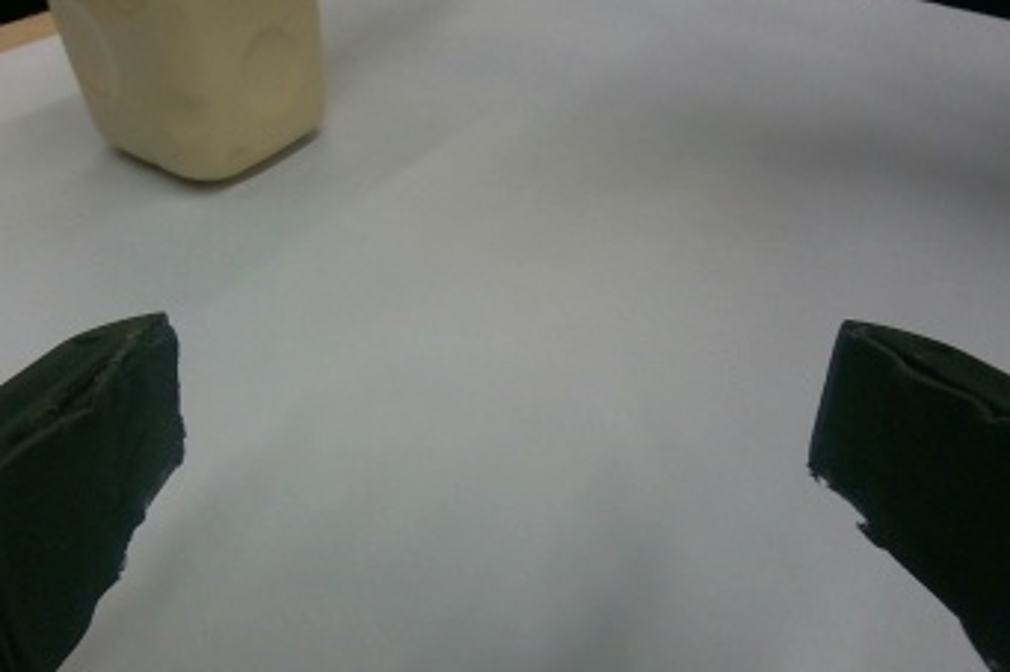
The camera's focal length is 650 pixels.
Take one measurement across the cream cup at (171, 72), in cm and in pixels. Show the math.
Physical span ≈ 9.7 cm
Opposite edges: (75, 72), (321, 72)
Apparent span = 321 - 75 = 246 px
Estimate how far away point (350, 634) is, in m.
0.145
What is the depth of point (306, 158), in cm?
28.8
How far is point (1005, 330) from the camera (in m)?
0.223
